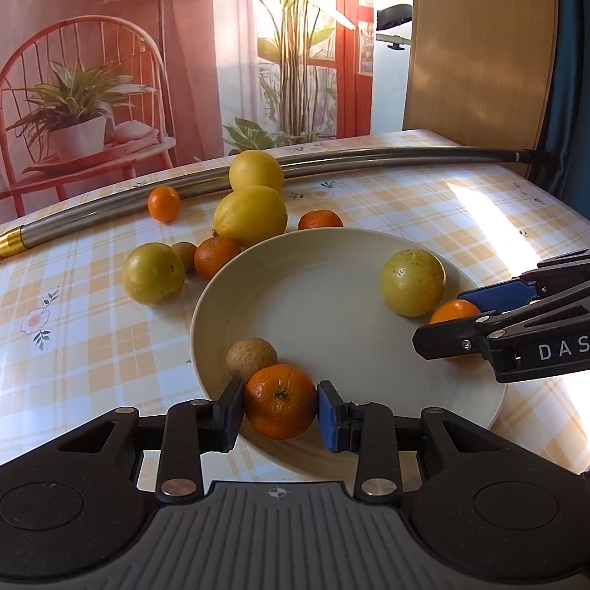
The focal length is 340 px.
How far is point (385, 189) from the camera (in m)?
0.378
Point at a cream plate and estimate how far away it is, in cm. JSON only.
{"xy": [306, 292], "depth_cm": 24.5}
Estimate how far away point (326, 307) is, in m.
0.234
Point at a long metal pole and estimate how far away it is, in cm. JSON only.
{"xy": [84, 216], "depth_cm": 32.7}
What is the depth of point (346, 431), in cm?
10.2
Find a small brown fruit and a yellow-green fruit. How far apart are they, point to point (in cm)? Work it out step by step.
Small brown fruit: pixel (250, 355), depth: about 18.1 cm
Yellow-green fruit: pixel (250, 216), depth: about 25.8 cm
Difference in the image plane: about 9.7 cm
Depth difference = 25.8 - 18.1 = 7.7 cm
Straight-line distance = sqrt(difference in the image plane^2 + depth difference^2) = sqrt(9.7^2 + 7.7^2) = 12.4 cm
